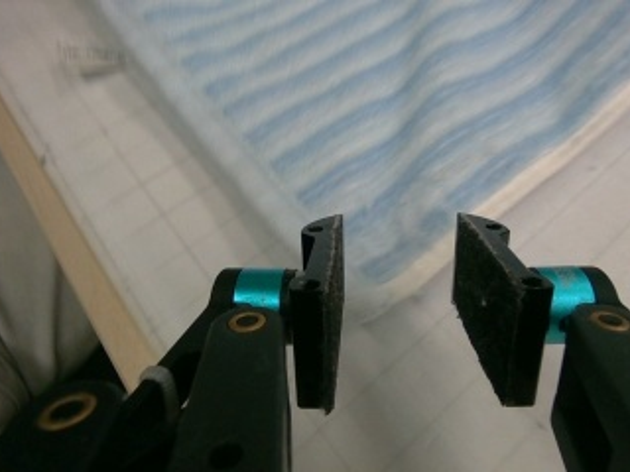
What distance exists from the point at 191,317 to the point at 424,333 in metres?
0.075

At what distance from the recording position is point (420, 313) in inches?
5.21

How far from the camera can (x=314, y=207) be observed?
0.518 feet

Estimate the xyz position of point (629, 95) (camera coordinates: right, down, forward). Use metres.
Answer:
(0.134, -0.060, 0.169)

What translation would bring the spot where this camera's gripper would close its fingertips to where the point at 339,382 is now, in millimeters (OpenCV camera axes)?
(-12, 35, 15)

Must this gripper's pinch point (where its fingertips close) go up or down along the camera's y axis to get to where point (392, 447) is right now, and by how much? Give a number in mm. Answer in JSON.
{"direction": "down", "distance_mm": 50}

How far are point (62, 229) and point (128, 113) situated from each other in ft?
0.198

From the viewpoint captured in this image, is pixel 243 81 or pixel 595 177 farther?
pixel 243 81

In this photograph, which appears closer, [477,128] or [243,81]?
[477,128]

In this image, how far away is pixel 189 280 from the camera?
15.0 centimetres

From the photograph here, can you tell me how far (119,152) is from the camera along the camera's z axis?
186mm

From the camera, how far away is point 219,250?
15.5cm

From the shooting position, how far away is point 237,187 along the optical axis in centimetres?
16.8

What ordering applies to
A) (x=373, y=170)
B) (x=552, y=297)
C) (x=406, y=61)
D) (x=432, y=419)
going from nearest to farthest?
(x=552, y=297), (x=432, y=419), (x=373, y=170), (x=406, y=61)

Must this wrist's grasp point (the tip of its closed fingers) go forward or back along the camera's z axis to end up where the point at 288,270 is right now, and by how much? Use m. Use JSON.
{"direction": "back", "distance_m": 0.025}

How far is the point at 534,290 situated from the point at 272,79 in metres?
0.161

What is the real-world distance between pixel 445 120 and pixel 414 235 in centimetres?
5.5

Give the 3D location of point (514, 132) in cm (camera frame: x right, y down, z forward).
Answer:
(7.9, -4.1, 16.1)

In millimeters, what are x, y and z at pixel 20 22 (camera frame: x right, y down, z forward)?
(-157, -115, 244)

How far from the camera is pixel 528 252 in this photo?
0.139m

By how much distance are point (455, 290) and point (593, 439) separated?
46mm

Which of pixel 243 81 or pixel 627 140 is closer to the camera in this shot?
pixel 627 140

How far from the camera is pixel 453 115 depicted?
6.66 inches

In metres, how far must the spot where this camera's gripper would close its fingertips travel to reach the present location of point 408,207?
0.045

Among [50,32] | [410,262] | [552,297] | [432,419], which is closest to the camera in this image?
[552,297]

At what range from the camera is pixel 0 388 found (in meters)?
0.290

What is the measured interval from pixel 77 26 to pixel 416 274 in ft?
0.735
